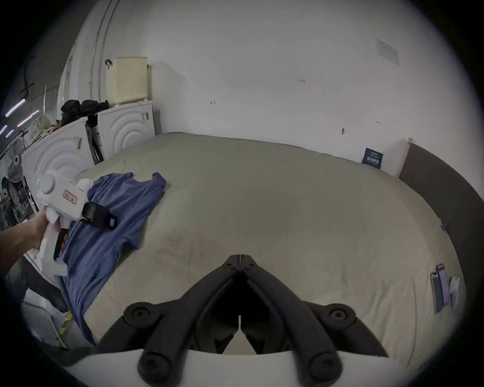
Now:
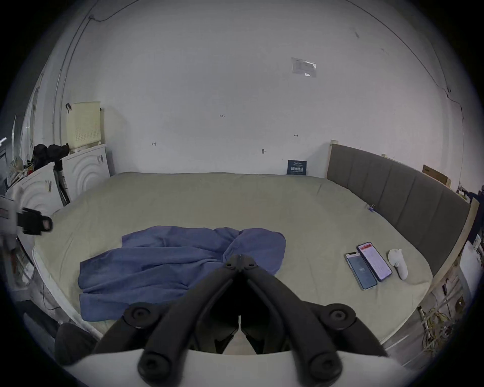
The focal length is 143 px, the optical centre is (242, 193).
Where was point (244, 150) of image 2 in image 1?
[322, 126]
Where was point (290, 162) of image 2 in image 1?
[367, 150]
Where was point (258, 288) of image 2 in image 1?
on the gripper
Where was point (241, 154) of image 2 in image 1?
[318, 129]
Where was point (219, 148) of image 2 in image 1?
[294, 117]
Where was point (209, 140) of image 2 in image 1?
[283, 106]
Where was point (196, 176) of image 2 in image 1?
[265, 145]
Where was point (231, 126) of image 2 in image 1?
[310, 95]
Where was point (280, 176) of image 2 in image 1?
[358, 164]
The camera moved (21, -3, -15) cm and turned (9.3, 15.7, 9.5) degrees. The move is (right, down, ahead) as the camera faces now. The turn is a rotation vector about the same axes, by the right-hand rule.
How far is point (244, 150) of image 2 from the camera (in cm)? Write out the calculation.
Same point in image 1: (322, 126)
Lens distortion: too large to triangulate
Depth ≈ 112.7 cm
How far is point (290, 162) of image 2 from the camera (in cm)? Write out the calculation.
Same point in image 1: (367, 150)
Lens distortion: too large to triangulate
Depth ≈ 116.0 cm
